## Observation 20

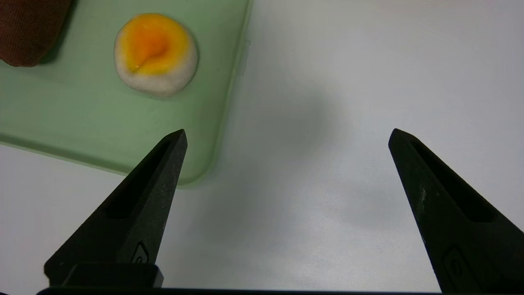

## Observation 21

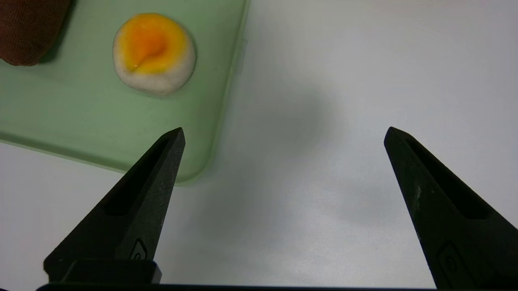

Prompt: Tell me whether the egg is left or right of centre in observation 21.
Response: Left

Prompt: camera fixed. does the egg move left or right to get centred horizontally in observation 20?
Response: Right

